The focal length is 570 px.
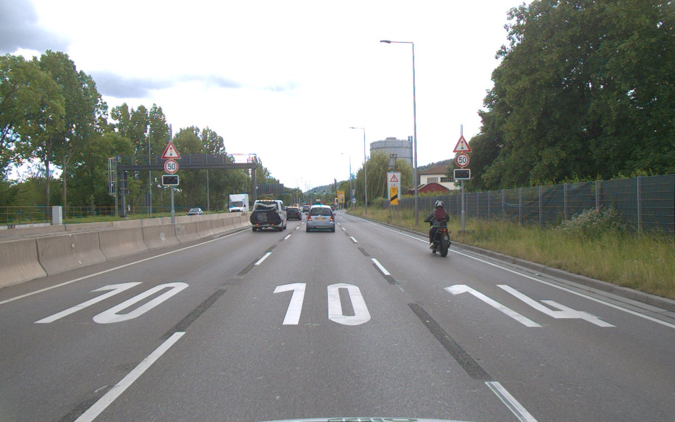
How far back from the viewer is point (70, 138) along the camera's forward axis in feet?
195

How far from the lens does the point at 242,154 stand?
203ft

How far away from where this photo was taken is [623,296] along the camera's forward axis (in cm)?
974

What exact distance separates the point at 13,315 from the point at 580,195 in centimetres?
1787

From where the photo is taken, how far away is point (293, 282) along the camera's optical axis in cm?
1127

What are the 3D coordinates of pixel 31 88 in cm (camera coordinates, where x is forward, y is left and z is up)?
(4813, 2646, 963)

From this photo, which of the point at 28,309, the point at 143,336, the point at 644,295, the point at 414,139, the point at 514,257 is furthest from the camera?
the point at 414,139

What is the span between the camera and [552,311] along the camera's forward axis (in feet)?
27.5

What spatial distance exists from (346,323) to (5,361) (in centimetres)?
388

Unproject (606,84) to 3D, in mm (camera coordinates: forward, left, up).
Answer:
(31046, -14408, 6432)

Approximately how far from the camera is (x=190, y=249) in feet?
67.0

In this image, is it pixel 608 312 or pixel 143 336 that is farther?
pixel 608 312

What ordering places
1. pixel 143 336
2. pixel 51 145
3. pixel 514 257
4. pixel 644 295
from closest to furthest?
pixel 143 336 < pixel 644 295 < pixel 514 257 < pixel 51 145

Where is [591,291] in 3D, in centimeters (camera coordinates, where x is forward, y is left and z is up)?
(1044, -457, -146)

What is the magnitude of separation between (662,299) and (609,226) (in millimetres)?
8571

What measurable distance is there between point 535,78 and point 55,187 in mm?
55270

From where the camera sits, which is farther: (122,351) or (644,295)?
(644,295)

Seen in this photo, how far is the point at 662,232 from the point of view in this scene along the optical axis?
13415 millimetres

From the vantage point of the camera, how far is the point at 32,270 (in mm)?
11634

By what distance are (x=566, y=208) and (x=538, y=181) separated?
612cm

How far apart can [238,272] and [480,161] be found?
1492 inches

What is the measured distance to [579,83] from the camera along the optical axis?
108 ft

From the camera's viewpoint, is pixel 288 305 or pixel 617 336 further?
pixel 288 305
